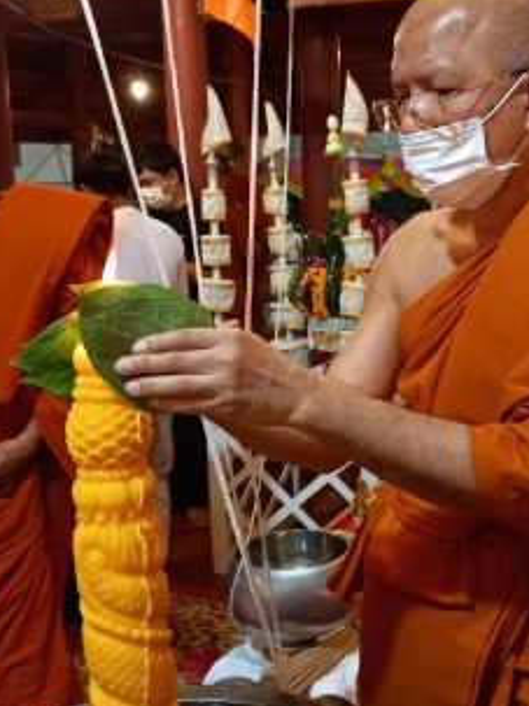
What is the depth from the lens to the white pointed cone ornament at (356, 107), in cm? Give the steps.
Opposite edges: (352, 75), (347, 139)
Physical size parallel to the image plane: about 25.0 cm
Size in the image = sqrt((352 - 347)^2 + (139 - 75)^2) = 64 px
Focal length: about 860 px
Depth = focal length * physical size / size in the image = 860 * 25.0 / 64 = 335.9 cm
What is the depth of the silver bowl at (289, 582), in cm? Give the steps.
Opposite edges: (289, 527), (289, 648)
Physical size parallel to the image plane: about 28.9 cm
Size in the image = 648 - 527 = 121 px
Depth = focal length * physical size / size in the image = 860 * 28.9 / 121 = 205.4 cm
